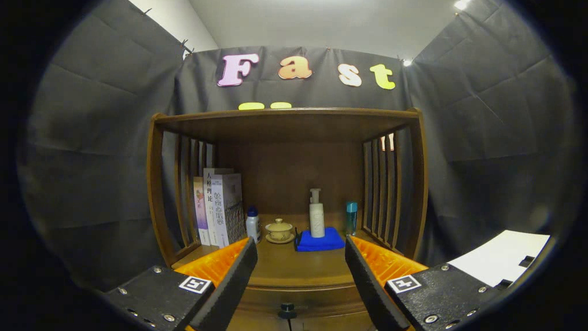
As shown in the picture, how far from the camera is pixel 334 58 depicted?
4.138ft

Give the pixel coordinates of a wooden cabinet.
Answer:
[286,134]

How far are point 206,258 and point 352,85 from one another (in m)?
1.415

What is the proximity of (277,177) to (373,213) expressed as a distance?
0.346 metres

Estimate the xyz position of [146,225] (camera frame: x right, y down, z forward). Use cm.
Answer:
(-77.2, 37.0, 71.5)

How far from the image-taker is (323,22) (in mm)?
1906

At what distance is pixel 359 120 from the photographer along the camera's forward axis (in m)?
0.337

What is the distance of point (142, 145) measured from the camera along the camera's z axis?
0.793 metres

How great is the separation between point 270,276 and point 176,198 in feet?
0.999

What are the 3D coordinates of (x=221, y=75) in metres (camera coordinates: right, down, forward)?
(-0.554, -0.775, 1.211)

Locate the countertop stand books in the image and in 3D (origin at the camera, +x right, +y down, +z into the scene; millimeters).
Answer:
(220,206), at (-193, 125, 460)

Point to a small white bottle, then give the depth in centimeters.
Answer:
[253,224], 52.1 centimeters

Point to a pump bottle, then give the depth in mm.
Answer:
(316, 215), 558 mm

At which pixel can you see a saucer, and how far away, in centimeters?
(280, 239), 52.5 centimeters

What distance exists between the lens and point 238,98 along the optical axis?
1.178 meters

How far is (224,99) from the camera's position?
116.9 cm

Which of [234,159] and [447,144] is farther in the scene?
[447,144]

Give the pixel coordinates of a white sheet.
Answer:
(503, 258)

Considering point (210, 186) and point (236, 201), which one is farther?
point (236, 201)

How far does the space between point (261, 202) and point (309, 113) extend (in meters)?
0.450

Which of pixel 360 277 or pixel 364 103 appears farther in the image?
pixel 364 103

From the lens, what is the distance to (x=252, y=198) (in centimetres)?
65.1

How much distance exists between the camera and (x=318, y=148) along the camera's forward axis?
25.67 inches
